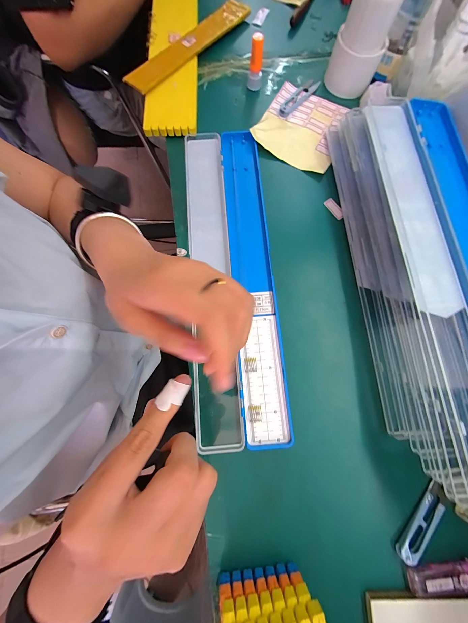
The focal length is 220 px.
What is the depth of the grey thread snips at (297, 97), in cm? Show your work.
Endpoints: (281, 116), (319, 80)
True span ≈ 9.8 cm
Span in the image = sqrt((319 - 281)^2 + (116 - 80)^2) = 52 px
Distance from the camera = focal length * true span / span in the image = 220 * 9.8 / 52 = 41.5 cm
